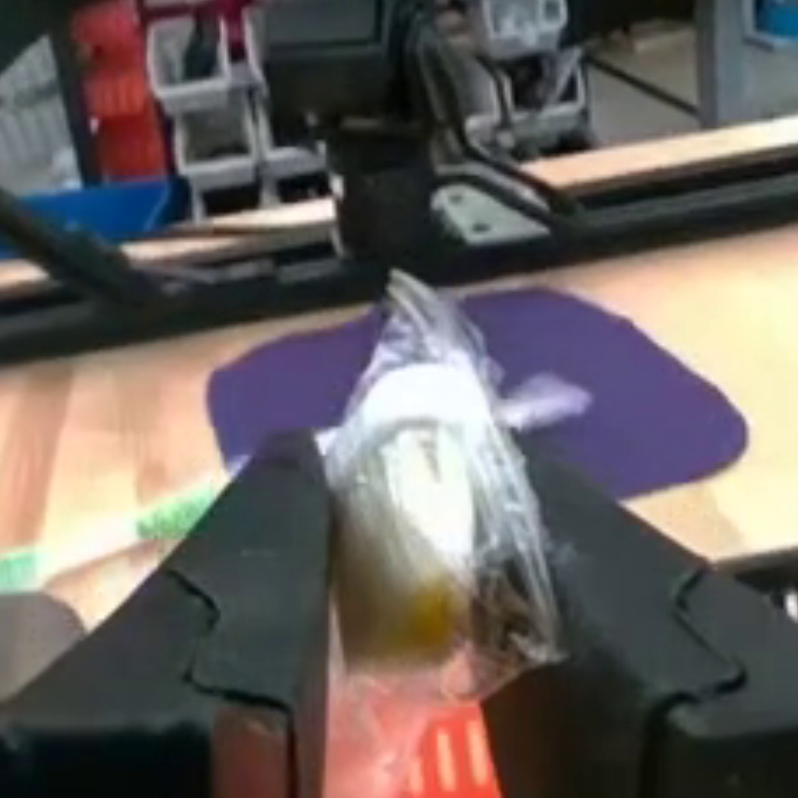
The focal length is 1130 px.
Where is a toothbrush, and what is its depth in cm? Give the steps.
Position in the image: (411, 432)
Opposite edges: (327, 477), (533, 494)
Apparent size = sqrt((533 - 327)**2 + (494 - 477)**2) = 207 px
Actual size ~ 1.6 cm
Distance from the camera = focal length * actual size / apparent size = 1130 * 1.6 / 207 = 8.7 cm
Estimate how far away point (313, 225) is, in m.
0.653
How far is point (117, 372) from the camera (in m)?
0.555
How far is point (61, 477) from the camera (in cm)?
46.6
